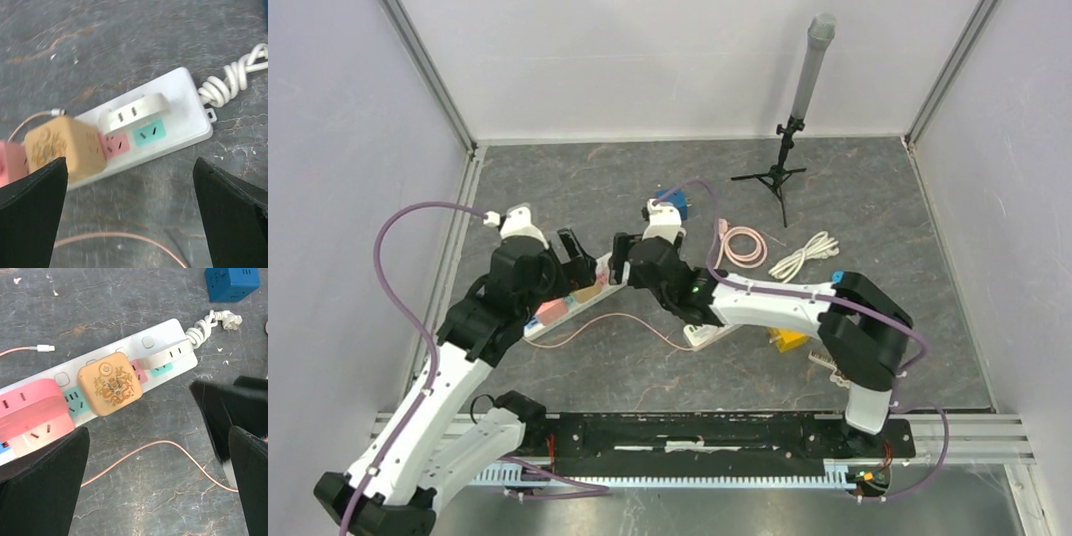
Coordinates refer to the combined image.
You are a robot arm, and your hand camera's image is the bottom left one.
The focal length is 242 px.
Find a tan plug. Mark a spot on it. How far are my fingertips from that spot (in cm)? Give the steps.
Where the fingertips would meet: at (158, 433), depth: about 14.9 cm
Tan plug: at (109, 383), depth: about 25.6 cm
Ahead = object depth - fingertip depth = 25.6 - 14.9 = 10.7 cm
Right of the fingertips: about -5.3 cm
Down from the fingertips: about -3.9 cm
Straight-line distance = sqrt(ahead^2 + right^2 + down^2) = sqrt(10.7^2 + (-5.3)^2 + (-3.9)^2) = 12.6 cm
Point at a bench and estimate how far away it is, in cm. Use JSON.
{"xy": [5, 302], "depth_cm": 30.7}
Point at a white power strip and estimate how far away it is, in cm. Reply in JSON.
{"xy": [166, 330], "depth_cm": 35.0}
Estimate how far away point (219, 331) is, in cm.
42.0
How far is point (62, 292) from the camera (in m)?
0.333
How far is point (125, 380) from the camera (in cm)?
26.3
